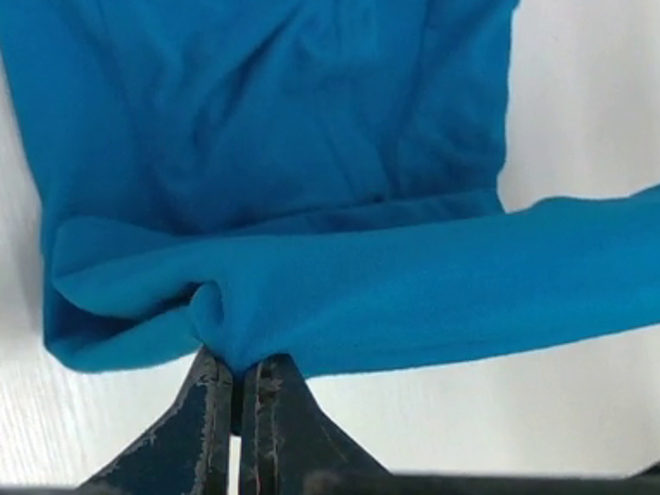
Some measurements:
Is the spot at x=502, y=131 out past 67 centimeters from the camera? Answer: No
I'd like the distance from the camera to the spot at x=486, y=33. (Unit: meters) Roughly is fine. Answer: 0.37 meters
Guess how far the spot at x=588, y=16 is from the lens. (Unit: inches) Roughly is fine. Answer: 17 inches
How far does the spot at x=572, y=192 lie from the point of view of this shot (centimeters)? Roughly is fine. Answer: 43 centimeters
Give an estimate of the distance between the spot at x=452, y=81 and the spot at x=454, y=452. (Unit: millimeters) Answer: 191 millimeters
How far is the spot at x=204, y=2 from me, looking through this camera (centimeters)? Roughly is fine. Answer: 30 centimeters
